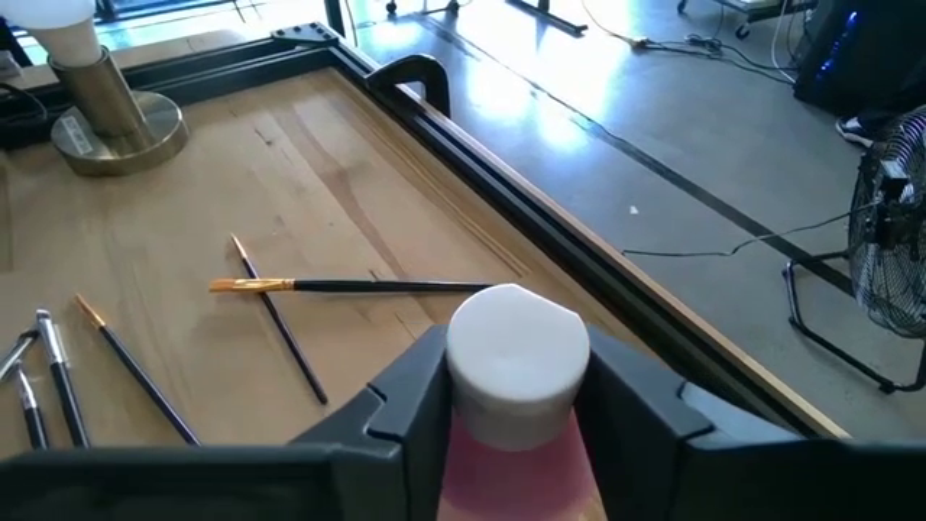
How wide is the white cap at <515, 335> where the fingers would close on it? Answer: 2.4 centimeters
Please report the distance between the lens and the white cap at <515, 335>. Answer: 8.7 centimeters
